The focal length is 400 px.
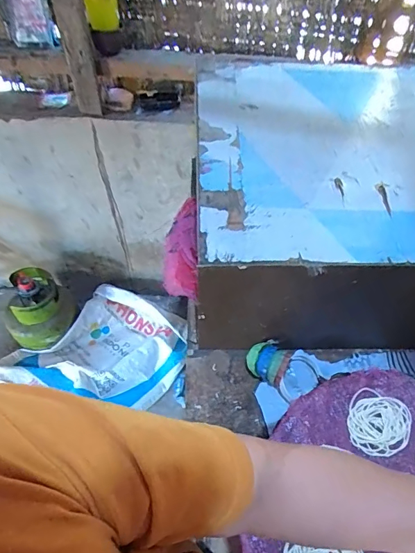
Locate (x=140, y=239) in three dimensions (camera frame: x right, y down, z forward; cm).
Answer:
(-24.4, -12.6, 151.3)

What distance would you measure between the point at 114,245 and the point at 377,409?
1249mm

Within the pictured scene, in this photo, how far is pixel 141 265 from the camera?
1.643m

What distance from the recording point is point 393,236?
1.965 feet

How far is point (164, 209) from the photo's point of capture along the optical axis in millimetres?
1402

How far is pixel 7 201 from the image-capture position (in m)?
1.363

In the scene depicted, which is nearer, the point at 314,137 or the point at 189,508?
the point at 189,508

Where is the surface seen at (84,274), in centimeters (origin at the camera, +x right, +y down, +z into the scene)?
(-50.2, 0.4, 167.1)

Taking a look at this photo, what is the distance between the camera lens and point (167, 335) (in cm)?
149.3

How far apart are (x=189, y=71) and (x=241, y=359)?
2.709ft

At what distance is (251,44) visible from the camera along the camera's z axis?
114.6 cm

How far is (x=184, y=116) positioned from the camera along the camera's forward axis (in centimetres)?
117.1

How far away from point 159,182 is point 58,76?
0.369 m

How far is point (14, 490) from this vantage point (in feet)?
0.581

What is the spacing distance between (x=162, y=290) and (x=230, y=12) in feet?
3.211

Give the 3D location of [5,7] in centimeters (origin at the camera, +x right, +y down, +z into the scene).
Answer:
(-48.8, -63.9, 109.2)

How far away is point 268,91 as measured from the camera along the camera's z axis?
0.878 m

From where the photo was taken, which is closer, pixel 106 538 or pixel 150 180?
pixel 106 538

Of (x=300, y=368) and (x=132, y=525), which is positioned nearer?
(x=132, y=525)

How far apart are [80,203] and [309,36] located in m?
0.810

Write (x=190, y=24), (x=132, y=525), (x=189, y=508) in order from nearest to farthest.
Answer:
(x=132, y=525), (x=189, y=508), (x=190, y=24)

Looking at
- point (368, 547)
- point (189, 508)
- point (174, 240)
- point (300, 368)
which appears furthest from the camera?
point (174, 240)

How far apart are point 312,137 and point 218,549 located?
0.699 meters
